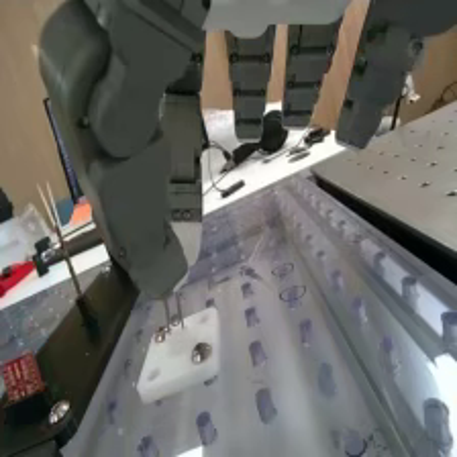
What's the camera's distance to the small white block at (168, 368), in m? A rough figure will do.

0.13 m.

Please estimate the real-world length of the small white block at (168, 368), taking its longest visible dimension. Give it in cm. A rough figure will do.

4 cm.

